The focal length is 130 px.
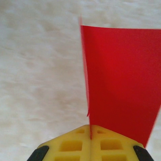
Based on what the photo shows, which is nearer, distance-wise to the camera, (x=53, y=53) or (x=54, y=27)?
(x=53, y=53)

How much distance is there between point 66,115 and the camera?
26.5cm

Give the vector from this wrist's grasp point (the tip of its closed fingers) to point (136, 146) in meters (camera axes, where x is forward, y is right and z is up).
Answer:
(-0.031, 0.020, 0.005)

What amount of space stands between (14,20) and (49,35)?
9.6 cm

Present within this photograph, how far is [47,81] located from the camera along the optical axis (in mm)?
284

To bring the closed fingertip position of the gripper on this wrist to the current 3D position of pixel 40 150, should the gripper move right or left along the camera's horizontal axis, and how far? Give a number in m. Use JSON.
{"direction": "left", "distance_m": 0.025}

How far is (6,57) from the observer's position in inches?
11.76

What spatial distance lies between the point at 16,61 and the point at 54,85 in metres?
0.102

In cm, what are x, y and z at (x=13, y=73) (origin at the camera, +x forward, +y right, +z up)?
(28.9, -14.2, 1.5)

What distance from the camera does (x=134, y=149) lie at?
5.9 cm

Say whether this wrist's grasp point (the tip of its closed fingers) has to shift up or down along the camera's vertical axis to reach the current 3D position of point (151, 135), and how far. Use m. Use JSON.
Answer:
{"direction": "down", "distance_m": 0.075}

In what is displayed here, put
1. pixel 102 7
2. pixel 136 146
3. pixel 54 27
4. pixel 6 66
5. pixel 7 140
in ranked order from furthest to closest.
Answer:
1. pixel 102 7
2. pixel 54 27
3. pixel 6 66
4. pixel 7 140
5. pixel 136 146

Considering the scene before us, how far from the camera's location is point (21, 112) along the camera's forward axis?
0.265m

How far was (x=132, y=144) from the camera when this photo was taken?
0.206 ft

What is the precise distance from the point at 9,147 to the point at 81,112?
0.145 meters

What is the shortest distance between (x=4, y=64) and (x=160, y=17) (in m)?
0.404

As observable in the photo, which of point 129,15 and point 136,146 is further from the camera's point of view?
point 129,15

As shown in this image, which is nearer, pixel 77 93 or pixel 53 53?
pixel 77 93

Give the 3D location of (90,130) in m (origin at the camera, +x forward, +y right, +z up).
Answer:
(0.079, 0.006, -0.030)

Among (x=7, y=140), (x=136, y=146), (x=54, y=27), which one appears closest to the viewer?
(x=136, y=146)

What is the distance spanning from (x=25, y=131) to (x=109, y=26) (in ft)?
0.984

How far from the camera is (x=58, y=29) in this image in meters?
0.322

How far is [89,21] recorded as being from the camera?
33.0 cm

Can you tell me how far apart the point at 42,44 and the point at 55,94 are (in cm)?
12.3

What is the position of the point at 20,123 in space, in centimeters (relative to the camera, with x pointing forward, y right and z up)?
(25.9, -11.5, -8.3)

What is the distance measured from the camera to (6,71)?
290 millimetres

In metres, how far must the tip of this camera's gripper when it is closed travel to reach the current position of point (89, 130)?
0.014
